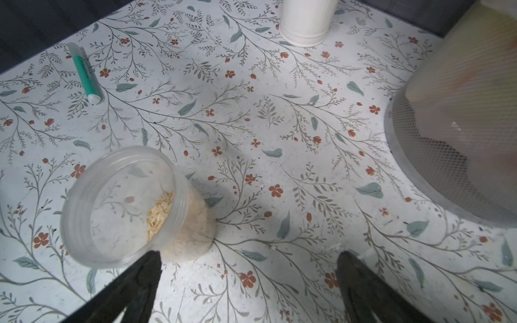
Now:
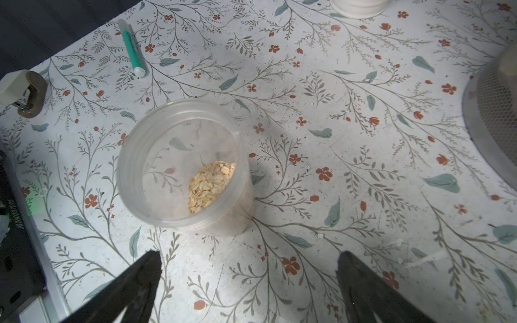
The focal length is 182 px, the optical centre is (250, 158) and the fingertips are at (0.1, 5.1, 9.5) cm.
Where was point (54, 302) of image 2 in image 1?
out of view
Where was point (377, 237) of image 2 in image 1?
[320, 243]
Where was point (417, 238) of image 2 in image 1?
[352, 240]
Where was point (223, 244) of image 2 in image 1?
[184, 268]
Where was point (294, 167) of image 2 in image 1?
[249, 187]
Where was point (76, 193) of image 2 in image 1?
[23, 233]
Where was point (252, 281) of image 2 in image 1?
[213, 300]
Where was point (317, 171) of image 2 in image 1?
[270, 189]
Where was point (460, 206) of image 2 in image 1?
[383, 209]
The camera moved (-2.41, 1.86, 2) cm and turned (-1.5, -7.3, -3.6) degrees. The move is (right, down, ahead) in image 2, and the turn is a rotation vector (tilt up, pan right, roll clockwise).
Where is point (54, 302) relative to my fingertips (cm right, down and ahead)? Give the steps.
Same point in image 1: out of view, so can't triangulate
Depth ≈ 17.6 cm
Right of the camera ≈ -19.0 cm
Down from the camera ≈ 13.0 cm
From the fingertips = (right, down, depth) − fingertips = (-19.0, 13.0, 17.6) − (0.1, 5.1, 9.5) = (-19.1, 7.9, 8.1) cm
Between the fingers? no
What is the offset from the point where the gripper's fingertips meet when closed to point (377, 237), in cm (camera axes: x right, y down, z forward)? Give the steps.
Same point in image 1: (320, 243)
Lens distortion: small
Corrected for the turn = (320, 243) rotated by (1.5, 7.3, 3.6) degrees = (341, 247)
Disparity in x = 341 − 377 = -36 px
Pixels from centre = 341 − 250 = 91 px
Depth = (focal length × move right − pixels from centre × move ahead) ÷ disparity = (182 × (-2.41) − 91 × 2) ÷ (-36) = (-438.62 − 182) ÷ (-36) = -620.62 ÷ (-36) = 17.2 cm
Right of the camera ≈ 12.1 cm
Down from the camera ≈ 7.0 cm
From the fingertips = (right, down, depth) − fingertips = (12.1, 7.0, 17.2) − (0.1, 5.1, 9.5) = (12.0, 1.9, 7.7) cm
Between the fingers? no
